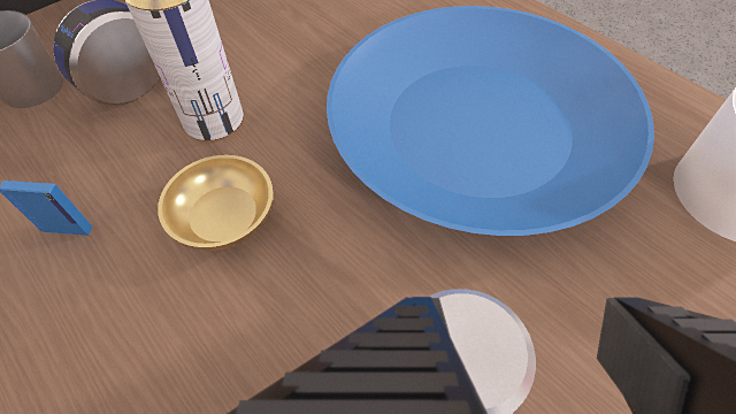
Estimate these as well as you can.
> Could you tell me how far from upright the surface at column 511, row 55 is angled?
63 degrees
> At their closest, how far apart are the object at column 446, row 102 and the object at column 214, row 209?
2 inches
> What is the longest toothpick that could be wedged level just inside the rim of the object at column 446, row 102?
10 inches
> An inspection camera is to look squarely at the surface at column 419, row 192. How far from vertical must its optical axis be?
28 degrees
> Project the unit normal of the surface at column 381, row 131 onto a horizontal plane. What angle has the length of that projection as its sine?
27 degrees
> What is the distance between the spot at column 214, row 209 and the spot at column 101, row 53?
6 inches
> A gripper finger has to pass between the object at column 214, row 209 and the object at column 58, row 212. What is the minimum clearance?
2 inches
